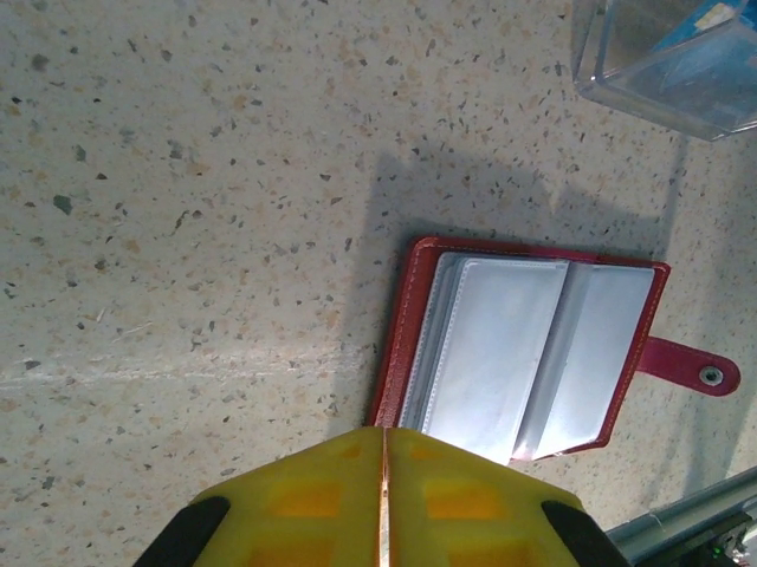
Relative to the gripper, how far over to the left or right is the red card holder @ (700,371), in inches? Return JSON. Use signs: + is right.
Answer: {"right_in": 6.3}
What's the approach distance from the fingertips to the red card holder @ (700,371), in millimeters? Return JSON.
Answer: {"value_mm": 121}
